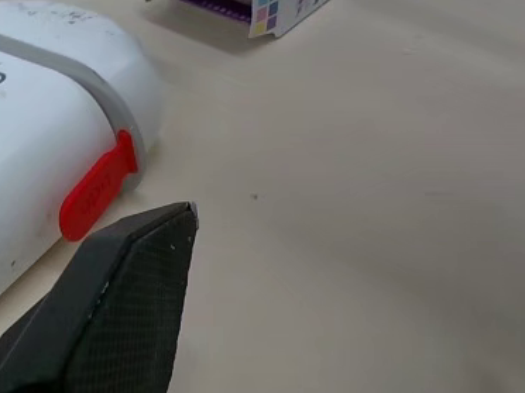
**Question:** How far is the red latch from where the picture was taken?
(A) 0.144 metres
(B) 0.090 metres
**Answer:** A

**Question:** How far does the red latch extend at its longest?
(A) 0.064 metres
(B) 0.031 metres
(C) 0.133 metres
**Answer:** B

